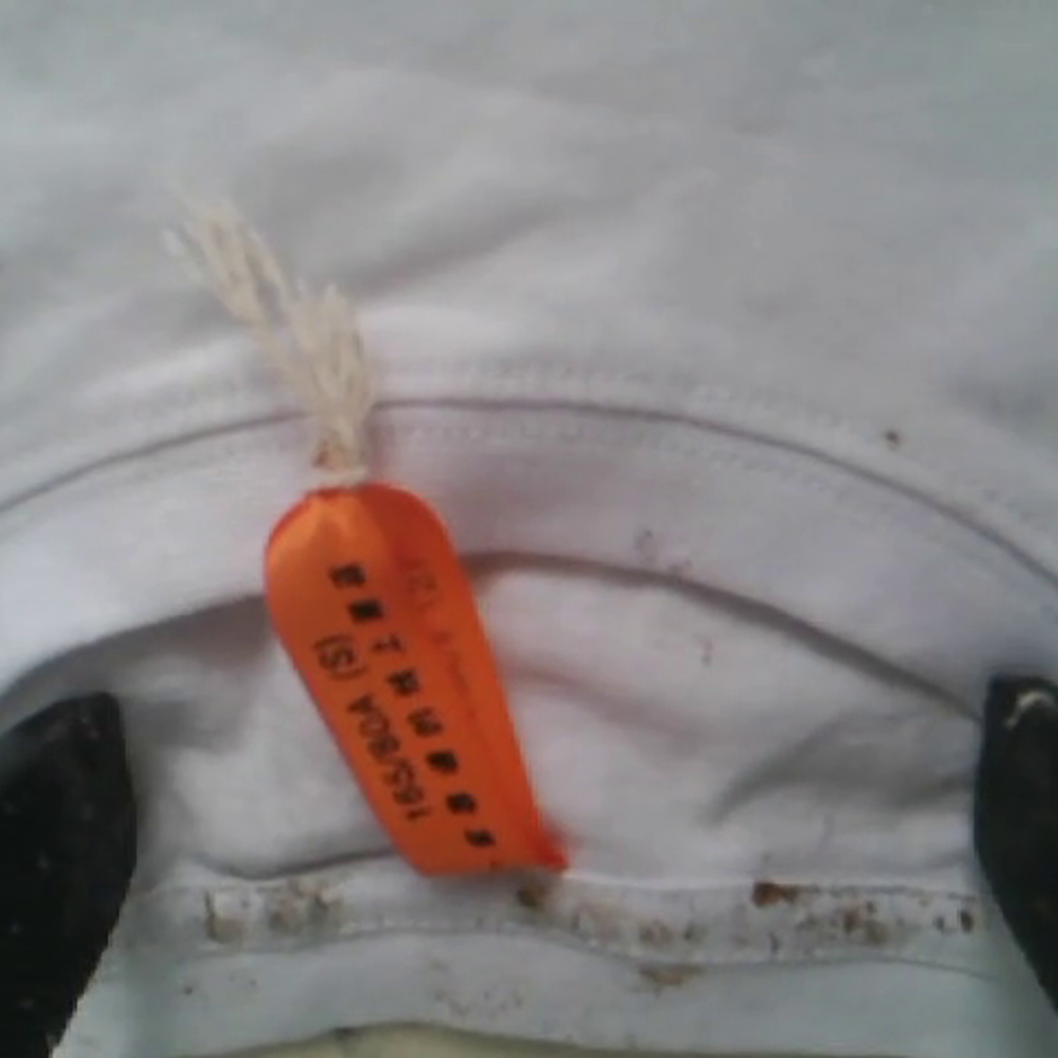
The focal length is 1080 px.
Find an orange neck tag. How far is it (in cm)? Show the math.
Location: (371, 600)
Edge pixels: (267, 582), (431, 510)
Span in the image = √((431 - 267)² + (582 - 510)²) = 179 px
Actual span ≈ 1.7 cm
Depth = focal length × actual span / span in the image = 1080 × 1.7 / 179 = 10.3 cm
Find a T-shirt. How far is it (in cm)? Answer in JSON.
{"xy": [805, 331], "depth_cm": 11.0}
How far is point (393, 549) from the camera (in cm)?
10.2
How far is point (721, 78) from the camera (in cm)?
10.4
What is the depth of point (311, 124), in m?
0.11
